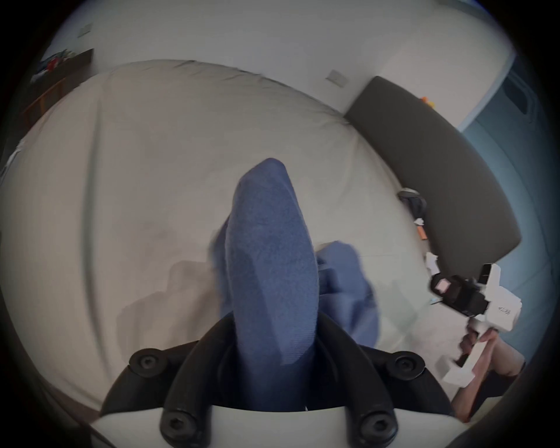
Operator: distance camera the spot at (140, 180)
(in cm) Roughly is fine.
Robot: about 19 cm
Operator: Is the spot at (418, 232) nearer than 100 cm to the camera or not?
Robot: yes
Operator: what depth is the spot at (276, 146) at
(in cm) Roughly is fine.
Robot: about 40 cm
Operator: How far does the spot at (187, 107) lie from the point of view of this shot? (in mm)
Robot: about 338 mm
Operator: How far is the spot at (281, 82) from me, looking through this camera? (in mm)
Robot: about 931 mm
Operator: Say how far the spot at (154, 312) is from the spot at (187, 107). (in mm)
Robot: about 484 mm
